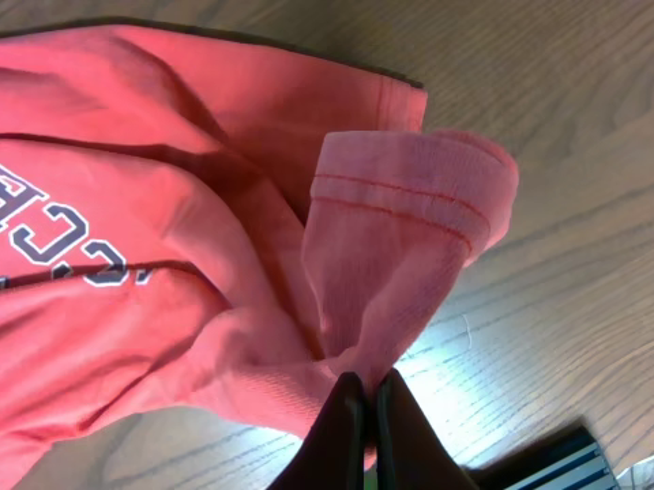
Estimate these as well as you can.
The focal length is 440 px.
Please report the distance between the lens and point (639,52).
approx. 28.1 centimeters

Estimate depth: point (27,79).
approx. 29.4 centimeters

Point (300,138): less than 42 centimeters from camera?
yes

What's the depth to point (198,37)?
approx. 28.5 centimeters

Estimate depth: point (559,181).
approx. 30.2 centimeters

How far away from the viewer does point (368,52) sit?
approx. 28.6 centimeters

Looking at this photo, what's the depth of point (117,51)?
approx. 28.5 centimeters

